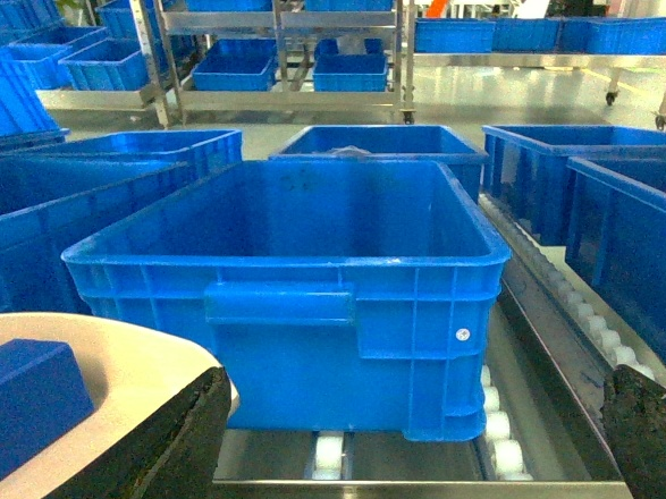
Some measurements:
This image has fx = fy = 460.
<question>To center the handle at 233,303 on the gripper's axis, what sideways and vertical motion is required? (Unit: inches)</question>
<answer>The gripper should go 4.2in to the left and 3.8in down.</answer>
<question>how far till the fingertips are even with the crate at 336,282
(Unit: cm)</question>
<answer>Looks like 19.5cm.</answer>
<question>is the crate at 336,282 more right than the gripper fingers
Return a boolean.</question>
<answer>False</answer>
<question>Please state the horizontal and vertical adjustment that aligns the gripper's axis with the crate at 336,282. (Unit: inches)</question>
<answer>The alignment correction needed for the crate at 336,282 in the end effector's frame is 1.4in to the left and 3.4in down.</answer>
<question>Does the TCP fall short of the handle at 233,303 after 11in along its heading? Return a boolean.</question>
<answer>False</answer>
